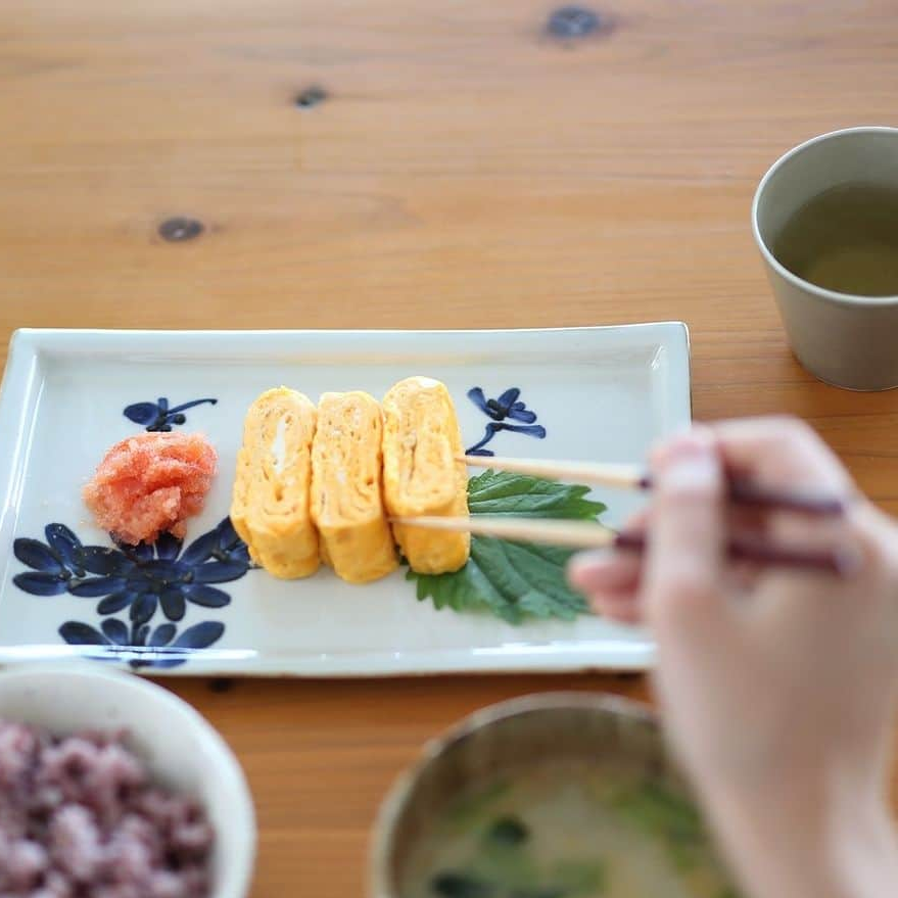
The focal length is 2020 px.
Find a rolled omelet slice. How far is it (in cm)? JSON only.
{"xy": [424, 472], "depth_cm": 69.5}
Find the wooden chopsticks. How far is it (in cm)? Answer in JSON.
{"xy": [635, 541], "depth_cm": 54.9}
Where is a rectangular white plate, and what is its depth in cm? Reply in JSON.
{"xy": [267, 609], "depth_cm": 69.4}
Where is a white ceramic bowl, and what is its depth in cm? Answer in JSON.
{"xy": [68, 712], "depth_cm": 62.1}
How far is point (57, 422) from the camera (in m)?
0.766
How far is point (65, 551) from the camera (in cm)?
72.0
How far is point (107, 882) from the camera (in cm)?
57.6
